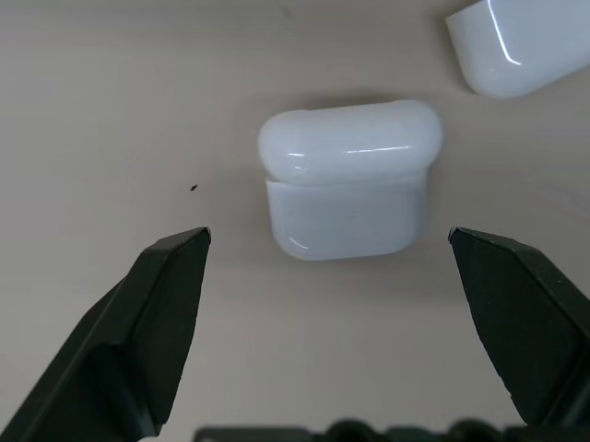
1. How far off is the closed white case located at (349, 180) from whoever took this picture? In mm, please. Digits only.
105
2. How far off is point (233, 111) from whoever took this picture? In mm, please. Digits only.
115
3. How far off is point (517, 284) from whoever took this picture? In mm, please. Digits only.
74
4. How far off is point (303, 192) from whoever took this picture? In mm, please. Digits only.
109
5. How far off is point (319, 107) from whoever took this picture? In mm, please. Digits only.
113
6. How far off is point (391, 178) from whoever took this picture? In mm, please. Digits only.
106
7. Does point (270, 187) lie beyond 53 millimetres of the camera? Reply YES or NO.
YES
